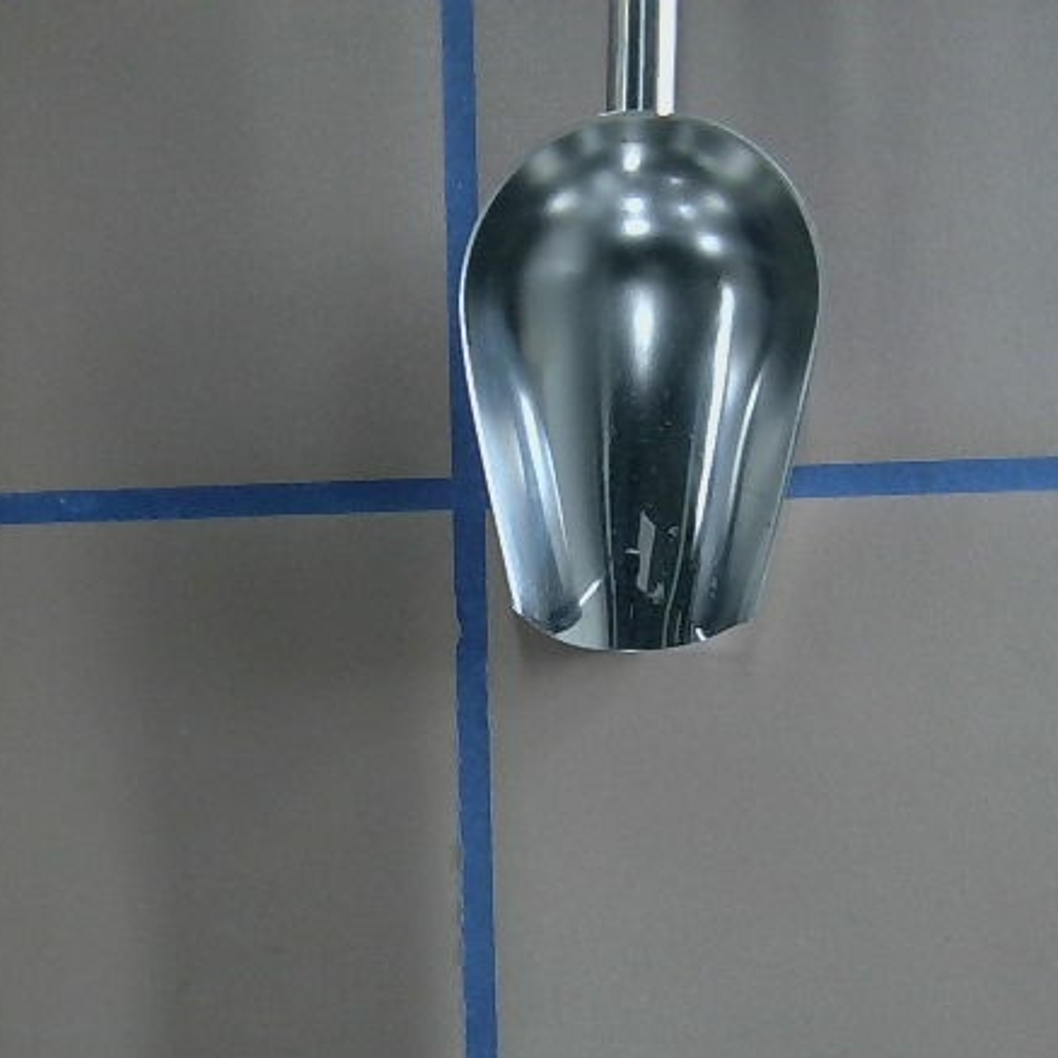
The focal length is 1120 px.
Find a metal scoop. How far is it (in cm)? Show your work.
Location: (643, 399)
Opposite edges: (460, 326), (815, 326)
Apparent size = 815 - 460 = 355 px
Actual size ~ 9.6 cm
Distance = focal length * actual size / apparent size = 1120 * 9.6 / 355 = 30.3 cm
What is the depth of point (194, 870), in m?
0.35
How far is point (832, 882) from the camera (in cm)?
33.7
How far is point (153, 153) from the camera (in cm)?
34.9
